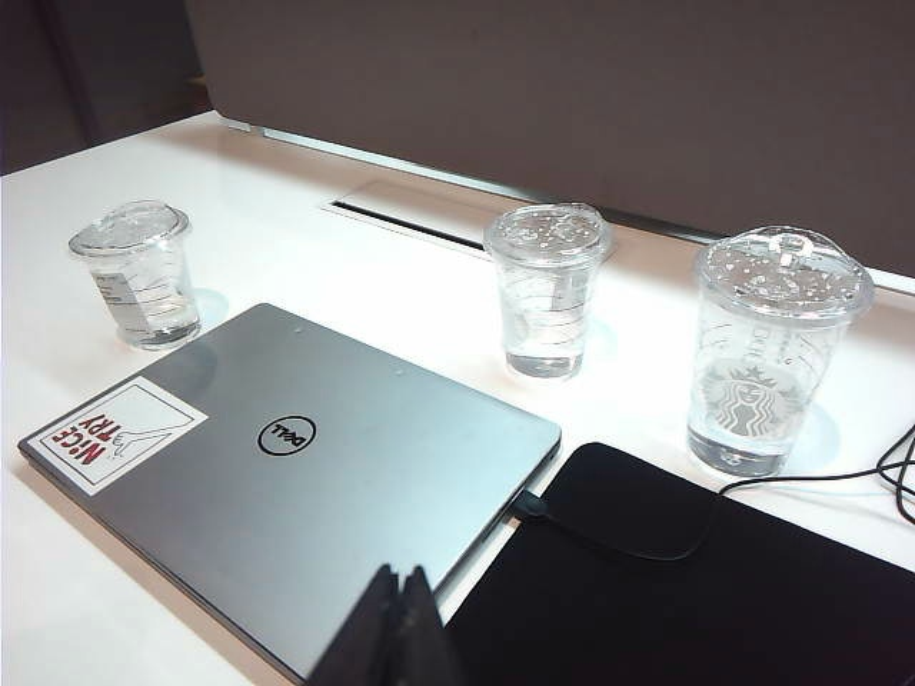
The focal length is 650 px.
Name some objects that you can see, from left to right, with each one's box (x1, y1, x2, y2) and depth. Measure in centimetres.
1. silver laptop: [20, 304, 560, 677], 44.2 cm
2. clear plastic cup: [69, 200, 200, 350], 52.9 cm
3. clear plastic cup: [483, 203, 612, 379], 46.1 cm
4. black cable: [510, 424, 915, 562], 41.3 cm
5. clear plastic cup: [688, 226, 874, 477], 36.1 cm

